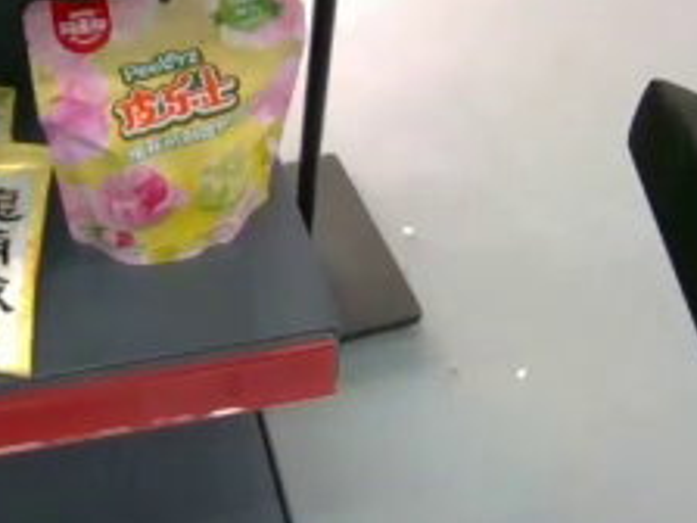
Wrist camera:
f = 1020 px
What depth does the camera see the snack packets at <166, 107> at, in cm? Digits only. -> 63.7
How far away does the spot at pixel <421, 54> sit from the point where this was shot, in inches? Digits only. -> 67.7
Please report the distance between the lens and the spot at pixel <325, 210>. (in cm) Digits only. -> 144.3
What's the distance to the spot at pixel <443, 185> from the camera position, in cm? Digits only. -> 155.1
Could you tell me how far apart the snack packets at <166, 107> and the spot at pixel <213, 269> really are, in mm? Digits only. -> 138
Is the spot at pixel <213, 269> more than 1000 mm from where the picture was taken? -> nope
